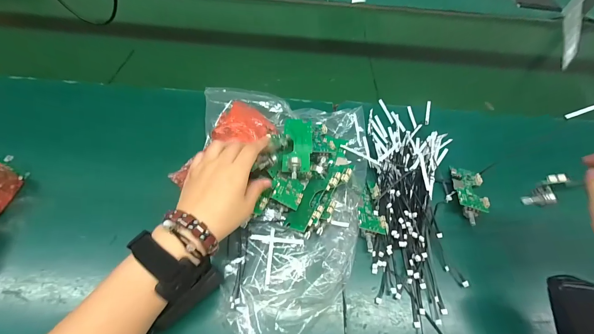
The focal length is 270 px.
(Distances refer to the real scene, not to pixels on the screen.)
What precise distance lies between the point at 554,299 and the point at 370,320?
169 mm

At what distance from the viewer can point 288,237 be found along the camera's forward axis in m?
0.336

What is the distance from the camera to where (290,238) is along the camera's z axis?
13.22 inches

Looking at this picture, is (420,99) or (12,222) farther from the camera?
(420,99)

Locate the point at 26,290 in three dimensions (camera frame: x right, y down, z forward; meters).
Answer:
(-0.290, 0.132, 0.289)

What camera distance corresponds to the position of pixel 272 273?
12.19 inches

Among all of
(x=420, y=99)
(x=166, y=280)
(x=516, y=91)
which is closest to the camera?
(x=166, y=280)

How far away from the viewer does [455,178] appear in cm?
38.8

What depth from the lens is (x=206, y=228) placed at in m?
0.249

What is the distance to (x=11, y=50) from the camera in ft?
3.394

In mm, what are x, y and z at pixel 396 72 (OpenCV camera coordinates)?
(398, -378, 1075)

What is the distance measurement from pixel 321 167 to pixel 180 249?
7.47 inches

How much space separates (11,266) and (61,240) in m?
0.061

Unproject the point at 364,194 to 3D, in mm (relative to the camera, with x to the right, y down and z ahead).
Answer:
(91, 37, 365)

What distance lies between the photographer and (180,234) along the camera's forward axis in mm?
245

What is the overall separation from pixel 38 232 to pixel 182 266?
0.226m

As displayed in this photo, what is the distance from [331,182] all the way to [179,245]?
7.46 inches

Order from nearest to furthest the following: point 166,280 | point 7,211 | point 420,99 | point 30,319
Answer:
1. point 166,280
2. point 30,319
3. point 7,211
4. point 420,99

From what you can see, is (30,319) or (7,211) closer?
(30,319)

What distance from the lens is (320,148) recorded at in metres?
0.381

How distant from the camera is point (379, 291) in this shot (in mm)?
311

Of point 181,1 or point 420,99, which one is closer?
point 181,1

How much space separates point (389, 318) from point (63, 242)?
38.7cm
